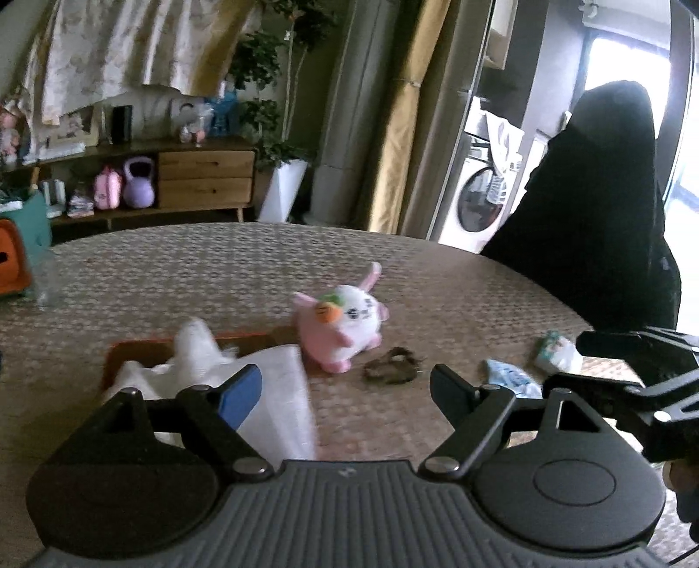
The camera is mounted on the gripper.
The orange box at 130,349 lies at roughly 26.7 centimetres from the camera.
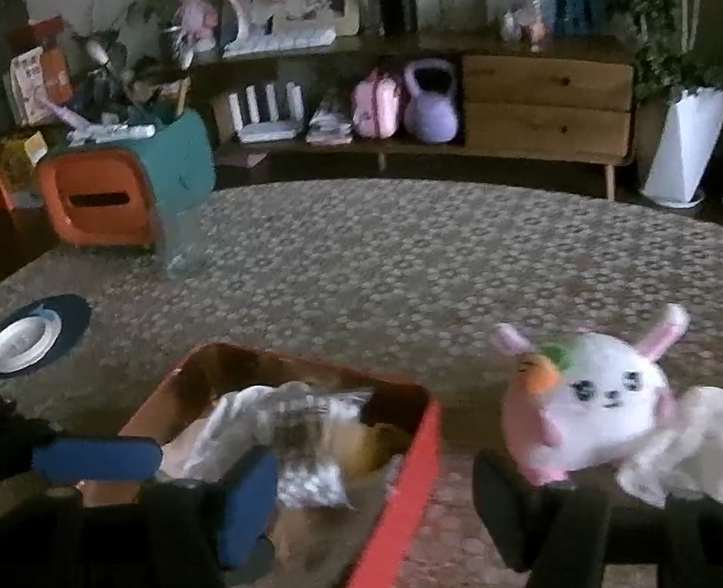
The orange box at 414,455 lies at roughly 30.6 centimetres from the camera.
